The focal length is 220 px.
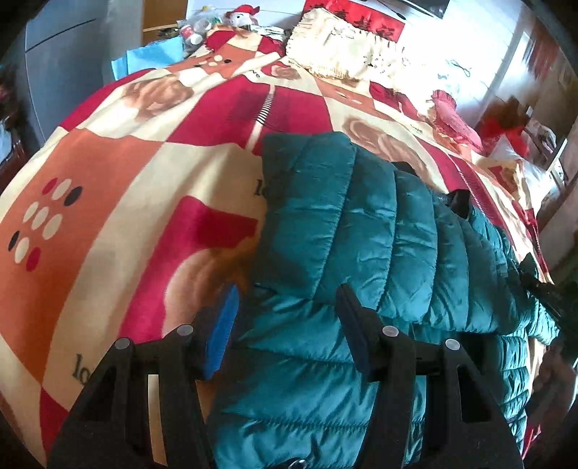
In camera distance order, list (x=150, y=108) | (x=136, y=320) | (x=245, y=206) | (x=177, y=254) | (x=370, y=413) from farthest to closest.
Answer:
1. (x=150, y=108)
2. (x=245, y=206)
3. (x=177, y=254)
4. (x=136, y=320)
5. (x=370, y=413)

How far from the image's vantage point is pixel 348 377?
12.2 cm

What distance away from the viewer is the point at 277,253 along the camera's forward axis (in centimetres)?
15.9

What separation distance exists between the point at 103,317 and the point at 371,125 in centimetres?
55.2

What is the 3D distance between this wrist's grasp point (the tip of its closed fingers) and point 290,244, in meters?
0.041

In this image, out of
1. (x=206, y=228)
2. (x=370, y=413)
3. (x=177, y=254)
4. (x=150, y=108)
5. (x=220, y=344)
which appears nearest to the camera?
(x=220, y=344)

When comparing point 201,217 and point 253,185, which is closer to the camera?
point 201,217

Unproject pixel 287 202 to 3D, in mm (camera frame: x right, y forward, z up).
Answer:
(1, 169, 25)

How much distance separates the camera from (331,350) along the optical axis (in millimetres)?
131

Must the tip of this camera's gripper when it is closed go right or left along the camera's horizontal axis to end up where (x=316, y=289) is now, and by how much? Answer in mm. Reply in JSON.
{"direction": "right", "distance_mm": 22}

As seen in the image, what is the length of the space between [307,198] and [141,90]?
416mm

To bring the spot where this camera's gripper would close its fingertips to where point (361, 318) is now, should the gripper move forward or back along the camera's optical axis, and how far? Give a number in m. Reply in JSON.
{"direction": "back", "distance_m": 0.045}

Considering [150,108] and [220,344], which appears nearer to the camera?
[220,344]

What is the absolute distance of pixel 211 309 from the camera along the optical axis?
0.299 feet

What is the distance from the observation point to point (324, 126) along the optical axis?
1.184 feet

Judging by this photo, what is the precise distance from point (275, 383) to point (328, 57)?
995 mm

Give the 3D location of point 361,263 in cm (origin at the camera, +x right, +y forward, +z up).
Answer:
(5.5, 15.6, -2.0)

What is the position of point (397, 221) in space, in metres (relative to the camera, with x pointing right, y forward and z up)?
(0.097, 0.176, 0.012)

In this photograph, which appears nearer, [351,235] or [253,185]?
[351,235]

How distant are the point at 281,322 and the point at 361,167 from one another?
0.514 feet

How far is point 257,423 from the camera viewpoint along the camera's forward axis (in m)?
0.097

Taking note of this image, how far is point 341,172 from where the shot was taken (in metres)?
0.190

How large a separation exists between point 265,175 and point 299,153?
0.129 feet

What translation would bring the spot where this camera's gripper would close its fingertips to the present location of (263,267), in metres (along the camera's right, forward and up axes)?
(-0.016, 0.025, 0.012)

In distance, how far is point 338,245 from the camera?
160mm

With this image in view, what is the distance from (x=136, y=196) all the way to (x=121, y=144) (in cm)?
12.7

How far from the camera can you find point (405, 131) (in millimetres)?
453
